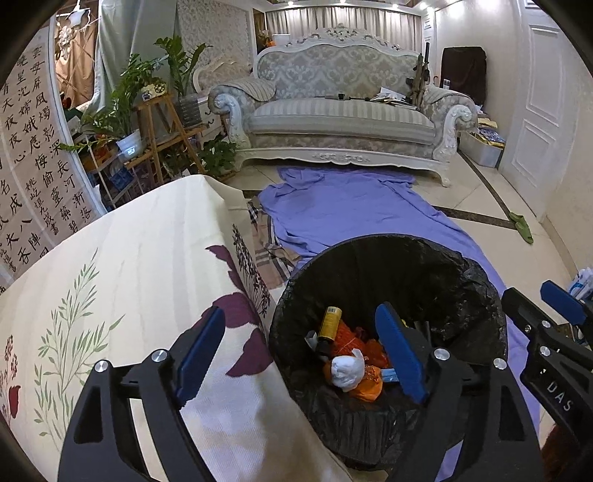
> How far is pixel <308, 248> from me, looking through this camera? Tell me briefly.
In this image, the depth of pixel <308, 248> is roughly 1021 mm.
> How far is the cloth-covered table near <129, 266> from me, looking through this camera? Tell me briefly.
In this image, the depth of the cloth-covered table near <129, 266> is roughly 185 mm.
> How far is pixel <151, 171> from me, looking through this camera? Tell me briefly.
In this image, the depth of pixel <151, 171> is roughly 1188 mm.
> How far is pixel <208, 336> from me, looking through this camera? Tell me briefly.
In this image, the depth of pixel <208, 336> is roughly 92 mm.
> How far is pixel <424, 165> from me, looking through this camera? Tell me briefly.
In this image, the depth of pixel <424, 165> is roughly 1326 mm.
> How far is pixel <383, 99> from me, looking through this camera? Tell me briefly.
In this image, the depth of pixel <383, 99> is roughly 1288 mm.
